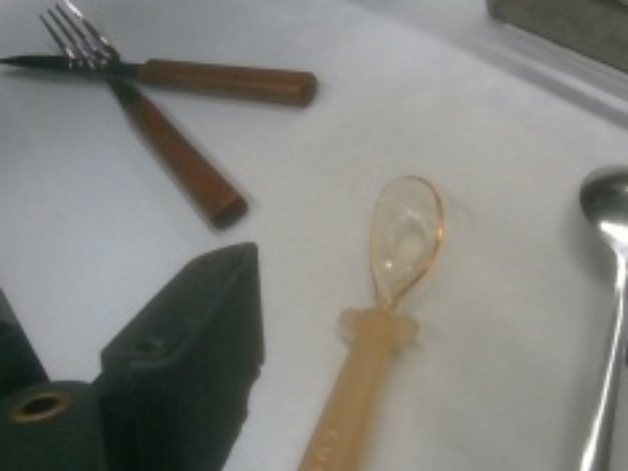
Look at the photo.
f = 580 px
**Verify: the table near (1, 219) has smaller depth from the camera than the translucent amber plastic spoon near (397, 254).**
No.

**Checking: how far is the table near (1, 219) from the translucent amber plastic spoon near (397, 254)?**
19.0 cm.

**Let me know the depth of the spot at pixel (153, 445).**
7.0 cm.

**How far away does the spot at pixel (517, 411) sit from the point where this was shot?**
16.5 cm.

**How far from the camera would you say the spot at pixel (344, 99) is?**
26.6 cm.

